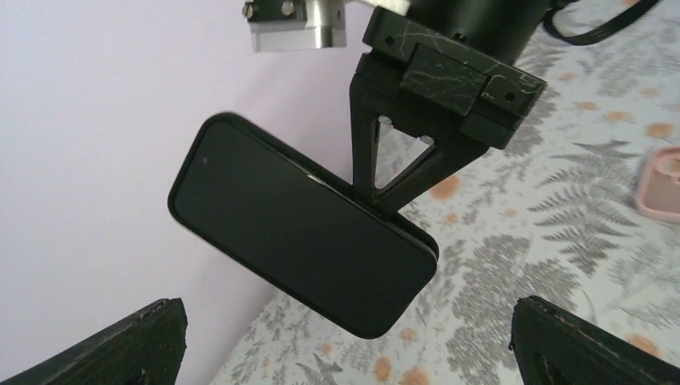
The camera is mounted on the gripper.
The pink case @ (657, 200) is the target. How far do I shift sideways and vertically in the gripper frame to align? You'd move 0.280 m to the right and 0.066 m down.
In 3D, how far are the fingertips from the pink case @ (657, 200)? 0.356 m, roughly.
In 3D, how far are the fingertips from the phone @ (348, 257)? 0.100 m, roughly.
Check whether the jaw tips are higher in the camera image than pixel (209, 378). Yes.
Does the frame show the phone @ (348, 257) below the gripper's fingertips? No.
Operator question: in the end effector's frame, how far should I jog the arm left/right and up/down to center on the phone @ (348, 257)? Aligning the claw with the phone @ (348, 257) in the gripper's frame takes 0.001 m to the right and 0.044 m down.
